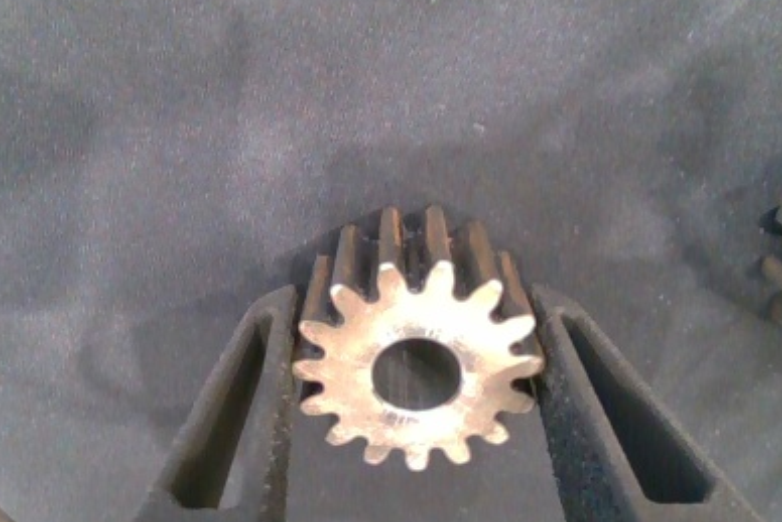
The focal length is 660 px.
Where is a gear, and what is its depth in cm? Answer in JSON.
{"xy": [414, 313], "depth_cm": 10.1}
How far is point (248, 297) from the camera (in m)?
0.129
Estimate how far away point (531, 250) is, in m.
0.121
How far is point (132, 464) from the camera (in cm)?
15.5
